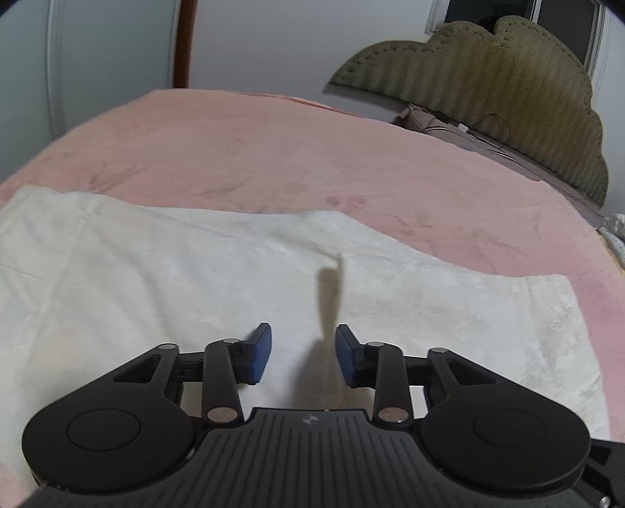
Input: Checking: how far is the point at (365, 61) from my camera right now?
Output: 108.5 centimeters
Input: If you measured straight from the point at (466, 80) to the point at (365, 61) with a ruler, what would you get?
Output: 49.5 centimeters
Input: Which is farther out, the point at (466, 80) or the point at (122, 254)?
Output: the point at (466, 80)
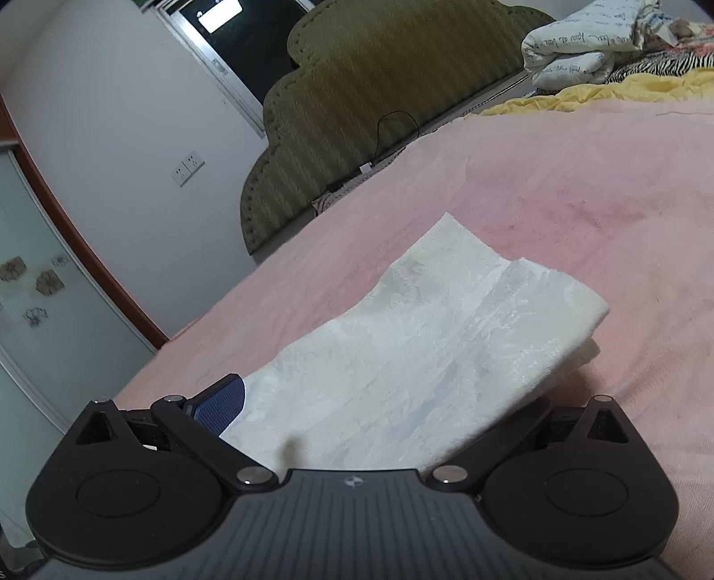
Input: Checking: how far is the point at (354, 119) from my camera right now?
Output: 125.0 centimeters
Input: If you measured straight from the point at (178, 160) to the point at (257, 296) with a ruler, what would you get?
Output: 119.6 centimeters
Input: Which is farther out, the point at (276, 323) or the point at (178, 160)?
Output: the point at (178, 160)
